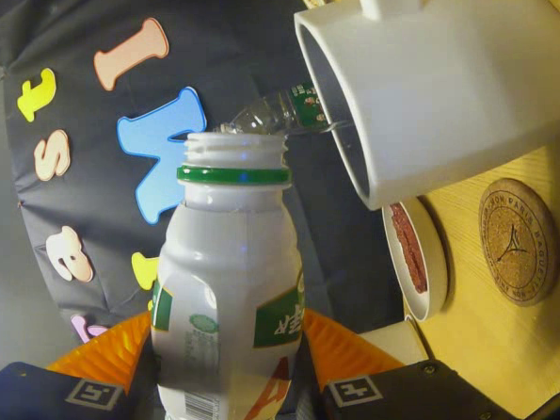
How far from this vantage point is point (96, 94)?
809 millimetres

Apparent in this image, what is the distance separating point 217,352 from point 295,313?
0.100 feet

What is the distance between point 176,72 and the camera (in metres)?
0.749

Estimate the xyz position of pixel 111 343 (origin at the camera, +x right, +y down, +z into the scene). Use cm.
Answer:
(-6.1, 6.0, 9.4)

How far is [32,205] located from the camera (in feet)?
3.135

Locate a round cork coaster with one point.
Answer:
(518,240)

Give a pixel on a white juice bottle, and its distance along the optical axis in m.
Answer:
[225, 303], 0.089 m

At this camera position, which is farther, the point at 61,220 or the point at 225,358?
the point at 61,220

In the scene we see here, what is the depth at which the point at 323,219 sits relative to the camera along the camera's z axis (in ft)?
2.381

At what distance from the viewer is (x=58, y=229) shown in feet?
3.057

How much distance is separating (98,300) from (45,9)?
4.064 feet

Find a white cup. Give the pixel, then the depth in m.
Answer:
[448,88], 0.057 m

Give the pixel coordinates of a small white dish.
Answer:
(418, 259)

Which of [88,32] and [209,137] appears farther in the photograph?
[88,32]

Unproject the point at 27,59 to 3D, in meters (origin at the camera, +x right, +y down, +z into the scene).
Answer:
(-0.981, -0.676, 0.773)

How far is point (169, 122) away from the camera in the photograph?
0.781 meters

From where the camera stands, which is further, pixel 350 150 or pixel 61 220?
pixel 61 220

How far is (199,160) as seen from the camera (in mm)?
92

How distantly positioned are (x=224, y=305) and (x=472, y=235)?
20.1 cm

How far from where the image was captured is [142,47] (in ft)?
2.444

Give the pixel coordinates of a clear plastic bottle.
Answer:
[279, 110]

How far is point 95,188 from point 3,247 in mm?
757
